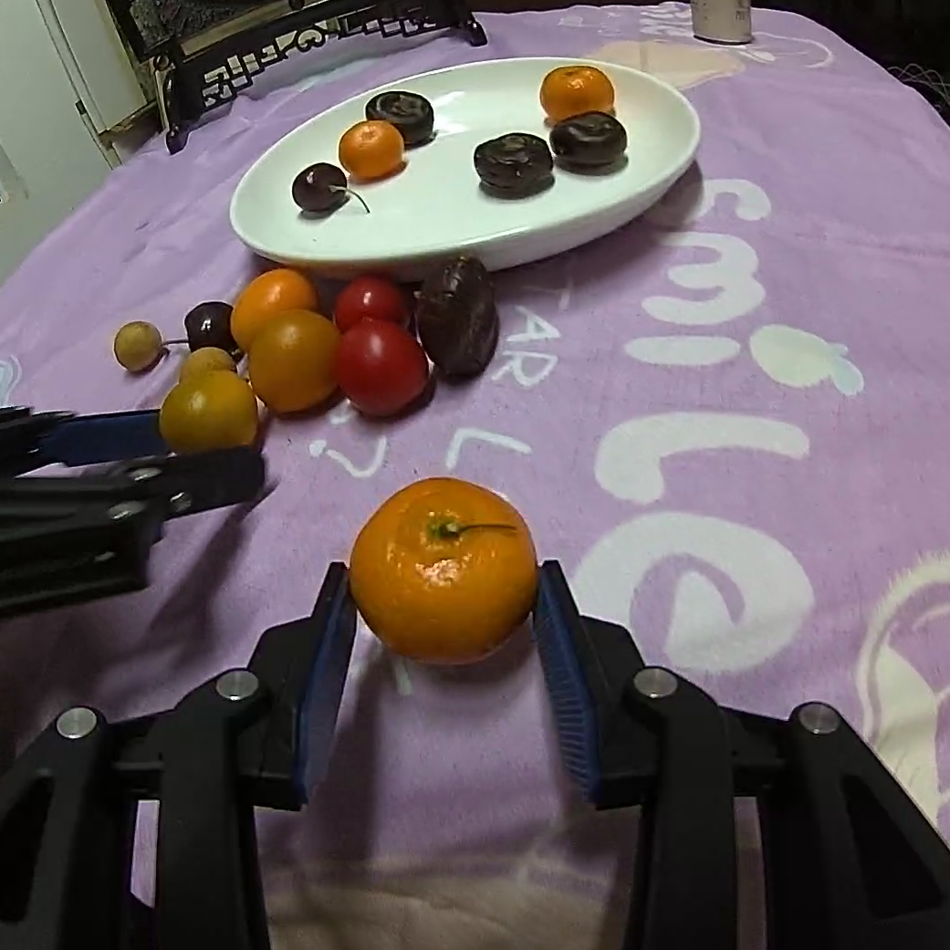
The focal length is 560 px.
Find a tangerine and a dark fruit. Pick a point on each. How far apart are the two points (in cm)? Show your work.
Tangerine: pixel (443, 563), depth ≈ 10.2 cm
Dark fruit: pixel (402, 109), depth ≈ 31.2 cm
Offset across the image ≈ 23.2 cm
Depth offset = 31.2 - 10.2 = 21.0 cm
Total distance = √(offset across the image² + depth offset²) = √(23.2² + 21.0²) = 31.3 cm
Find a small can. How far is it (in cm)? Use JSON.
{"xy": [717, 19], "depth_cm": 39.7}
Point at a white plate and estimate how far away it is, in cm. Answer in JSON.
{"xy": [433, 208], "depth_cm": 27.0}
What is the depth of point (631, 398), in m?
0.18
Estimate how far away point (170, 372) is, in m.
0.24
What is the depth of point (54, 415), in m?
0.17
